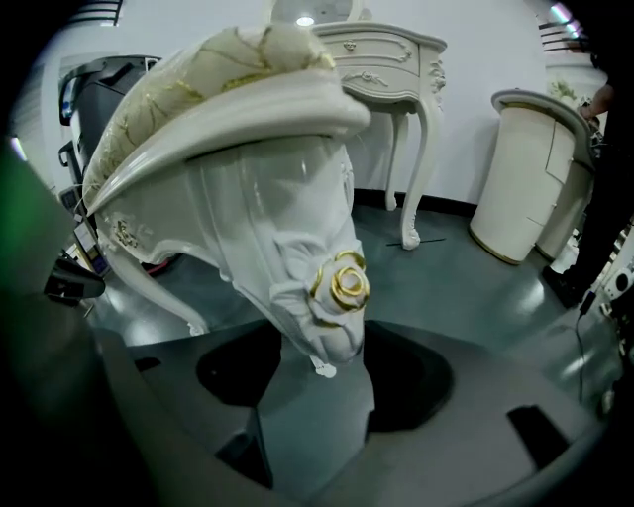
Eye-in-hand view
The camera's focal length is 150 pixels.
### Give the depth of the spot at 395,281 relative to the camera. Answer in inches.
Depth: 18.2 inches.

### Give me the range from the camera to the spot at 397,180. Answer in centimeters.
Somewhere near 73.4 centimeters.

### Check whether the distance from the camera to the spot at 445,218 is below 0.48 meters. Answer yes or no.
no

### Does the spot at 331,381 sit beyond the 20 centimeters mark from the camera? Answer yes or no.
yes

